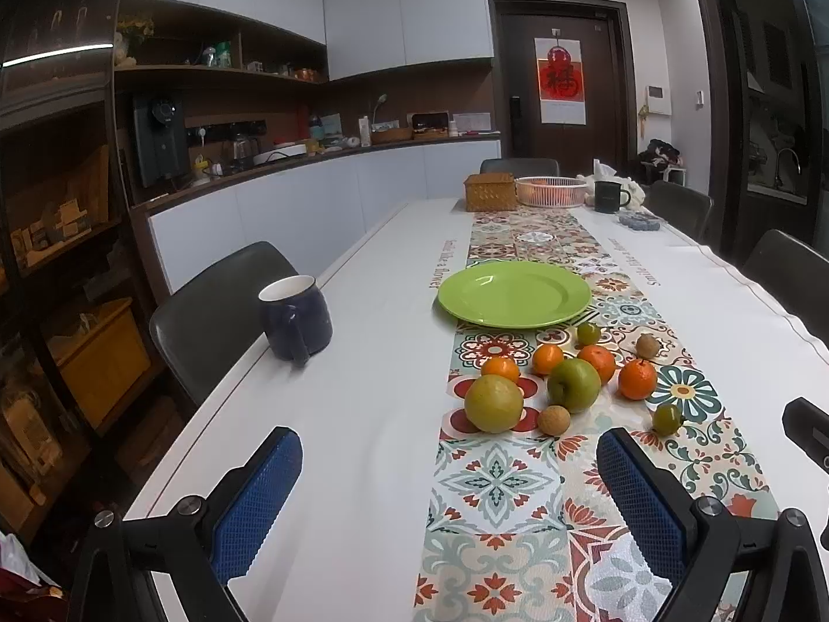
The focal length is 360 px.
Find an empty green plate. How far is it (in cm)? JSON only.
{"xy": [515, 294], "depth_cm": 52.8}
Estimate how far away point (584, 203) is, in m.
1.120
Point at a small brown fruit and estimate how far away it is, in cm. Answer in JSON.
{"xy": [554, 421], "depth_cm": 28.4}
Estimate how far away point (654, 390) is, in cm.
32.2
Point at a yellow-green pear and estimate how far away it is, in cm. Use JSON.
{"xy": [493, 403], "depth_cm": 28.1}
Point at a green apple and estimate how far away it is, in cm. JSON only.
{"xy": [574, 383], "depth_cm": 29.3}
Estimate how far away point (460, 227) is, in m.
0.917
